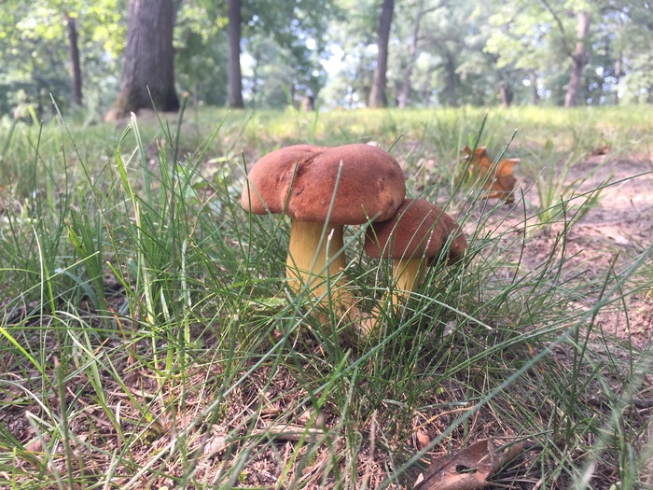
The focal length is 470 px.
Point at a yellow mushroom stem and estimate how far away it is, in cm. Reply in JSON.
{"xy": [320, 265], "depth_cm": 28.3}
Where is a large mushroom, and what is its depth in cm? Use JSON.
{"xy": [325, 205], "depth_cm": 23.6}
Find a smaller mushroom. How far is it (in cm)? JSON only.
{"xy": [413, 245], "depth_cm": 24.6}
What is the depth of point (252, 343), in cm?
23.6
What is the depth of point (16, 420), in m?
0.23
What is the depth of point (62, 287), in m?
0.29
